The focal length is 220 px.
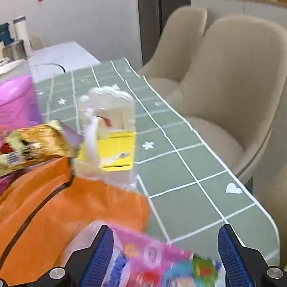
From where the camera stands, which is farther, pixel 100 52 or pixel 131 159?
pixel 100 52

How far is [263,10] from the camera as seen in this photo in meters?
0.678

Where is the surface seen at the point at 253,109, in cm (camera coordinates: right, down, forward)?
(34.4, -11.6, 63.8)

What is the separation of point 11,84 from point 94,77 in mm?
254

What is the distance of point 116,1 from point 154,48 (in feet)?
1.900

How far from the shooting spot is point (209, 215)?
6.73 inches

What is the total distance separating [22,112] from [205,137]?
0.701 m

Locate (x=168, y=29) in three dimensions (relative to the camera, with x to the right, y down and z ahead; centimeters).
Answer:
(12.7, -65.7, 114.9)

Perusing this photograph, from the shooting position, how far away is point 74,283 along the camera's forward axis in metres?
0.066

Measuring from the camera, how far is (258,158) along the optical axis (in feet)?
2.013

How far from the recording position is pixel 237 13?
813 millimetres

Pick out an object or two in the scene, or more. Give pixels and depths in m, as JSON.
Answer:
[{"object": "orange bag", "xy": [50, 212], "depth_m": 0.147}, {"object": "pink tub", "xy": [3, 108], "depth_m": 0.210}]

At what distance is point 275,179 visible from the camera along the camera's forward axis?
7.08 inches

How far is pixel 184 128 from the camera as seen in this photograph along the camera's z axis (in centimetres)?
27.4

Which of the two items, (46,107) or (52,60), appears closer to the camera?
(46,107)

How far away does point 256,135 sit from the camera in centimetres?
61.9

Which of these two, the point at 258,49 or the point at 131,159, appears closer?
the point at 131,159

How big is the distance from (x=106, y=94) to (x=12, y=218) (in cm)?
13.2
